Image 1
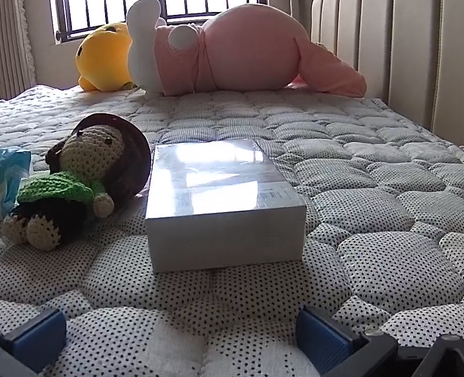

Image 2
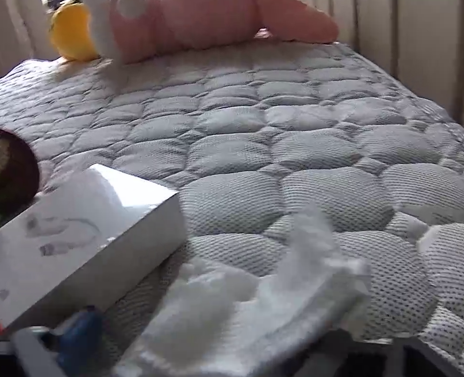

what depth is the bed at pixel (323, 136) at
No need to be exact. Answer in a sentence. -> Measured from the camera, the bed at pixel (323, 136) is 300 millimetres away.
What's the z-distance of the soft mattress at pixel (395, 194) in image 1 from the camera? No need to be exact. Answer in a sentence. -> Measured from the camera, the soft mattress at pixel (395, 194) in image 1 is 276 millimetres away.
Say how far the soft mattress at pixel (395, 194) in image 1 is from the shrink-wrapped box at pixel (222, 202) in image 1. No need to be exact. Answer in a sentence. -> distance from the soft mattress at pixel (395, 194) in image 1 to the shrink-wrapped box at pixel (222, 202) in image 1 is roughly 170 millimetres
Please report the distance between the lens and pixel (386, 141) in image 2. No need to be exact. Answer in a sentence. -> Pixel (386, 141) in image 2 appears at a camera distance of 279 millimetres.
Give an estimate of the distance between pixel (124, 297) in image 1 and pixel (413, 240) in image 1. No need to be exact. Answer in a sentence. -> From pixel (124, 297) in image 1 to pixel (413, 240) in image 1 it is 172 millimetres.
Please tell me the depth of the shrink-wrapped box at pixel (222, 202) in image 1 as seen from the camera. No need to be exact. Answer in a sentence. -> Measured from the camera, the shrink-wrapped box at pixel (222, 202) in image 1 is 182 millimetres away.
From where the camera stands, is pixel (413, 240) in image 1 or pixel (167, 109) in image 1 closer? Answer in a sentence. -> Of the two, pixel (413, 240) in image 1 and pixel (167, 109) in image 1, the one nearest the camera is pixel (413, 240) in image 1.
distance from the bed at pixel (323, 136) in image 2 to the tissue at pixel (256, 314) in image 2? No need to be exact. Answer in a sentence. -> The real-world distance between the bed at pixel (323, 136) in image 2 and the tissue at pixel (256, 314) in image 2 is approximately 214 millimetres.
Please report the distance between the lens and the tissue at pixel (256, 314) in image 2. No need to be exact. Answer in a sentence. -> The scene depth at the tissue at pixel (256, 314) in image 2 is 119 millimetres.
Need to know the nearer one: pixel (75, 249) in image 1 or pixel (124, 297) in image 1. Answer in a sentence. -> For pixel (75, 249) in image 1 versus pixel (124, 297) in image 1, closer to the camera is pixel (124, 297) in image 1.
